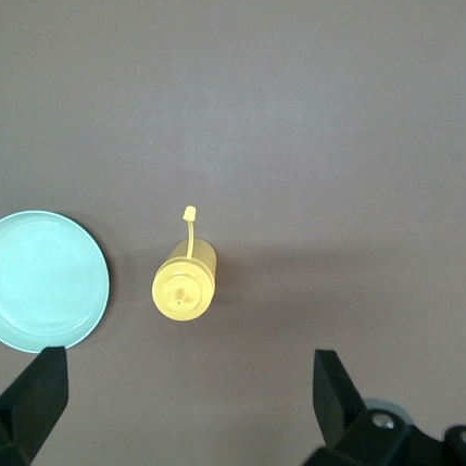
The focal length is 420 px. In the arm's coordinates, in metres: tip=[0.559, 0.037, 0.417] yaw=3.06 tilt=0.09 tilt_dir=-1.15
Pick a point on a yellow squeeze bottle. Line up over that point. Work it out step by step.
Yellow squeeze bottle: pixel (184, 281)
Going straight down, the gripper lands at: (225, 239)
Gap right in the picture: about -0.036 m
Gap up in the picture: about -0.023 m
Picture right, in the arm's axes = (cos(yaw), sin(yaw)) = (cos(3.06), sin(3.06)) = (-0.997, 0.082)
Picture up, in the arm's axes = (-sin(yaw), cos(yaw)) = (-0.082, -0.997)
Move = gap right * picture right + gap up * picture up = -0.036 * (-0.997, 0.082) + (-0.023) * (-0.082, -0.997) = (0.038, 0.020) m
Goal = tip + move = (0.559, 0.037) + (0.038, 0.020) = (0.597, 0.057) m
Distance to move = sqrt(0.038^2 + 0.020^2) = 0.043 m
Already lined up (within 0.02 m)? 0.043 >= 0.02, so no
